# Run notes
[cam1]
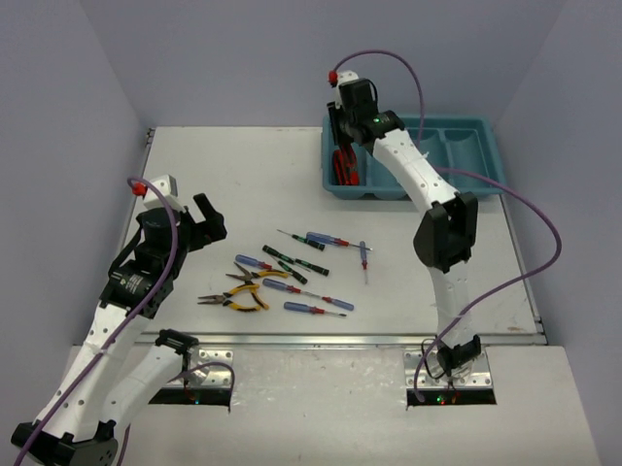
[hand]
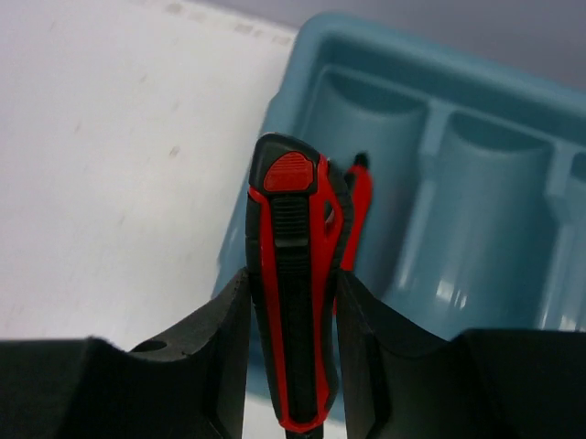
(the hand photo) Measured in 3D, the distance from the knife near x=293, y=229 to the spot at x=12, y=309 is 34.6 centimeters.
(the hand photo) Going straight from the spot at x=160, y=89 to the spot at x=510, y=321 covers 40.0 centimeters.
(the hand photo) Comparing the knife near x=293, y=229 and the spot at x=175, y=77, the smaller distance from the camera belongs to the knife near x=293, y=229.
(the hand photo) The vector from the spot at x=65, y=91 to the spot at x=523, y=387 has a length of 43.5 centimeters.
